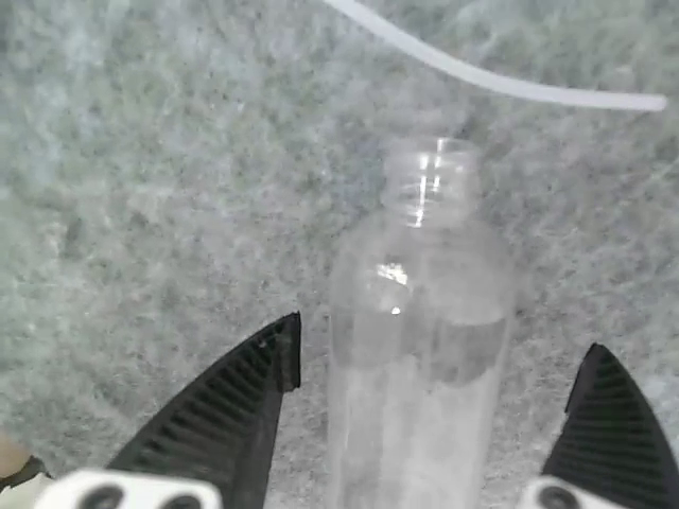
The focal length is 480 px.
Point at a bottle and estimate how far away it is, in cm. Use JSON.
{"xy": [422, 281], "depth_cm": 12.5}
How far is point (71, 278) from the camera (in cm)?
13.1
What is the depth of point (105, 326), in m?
0.136
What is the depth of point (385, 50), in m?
0.115
